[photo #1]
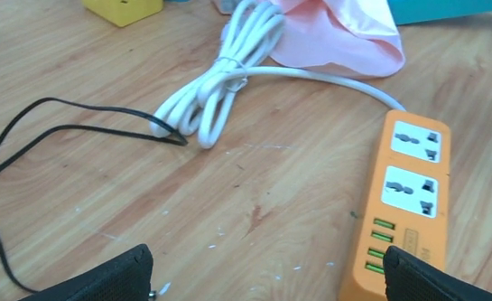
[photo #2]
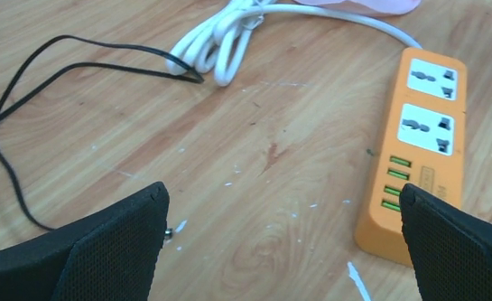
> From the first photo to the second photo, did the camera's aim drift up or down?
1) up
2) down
2
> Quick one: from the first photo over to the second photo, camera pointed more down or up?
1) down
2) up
1
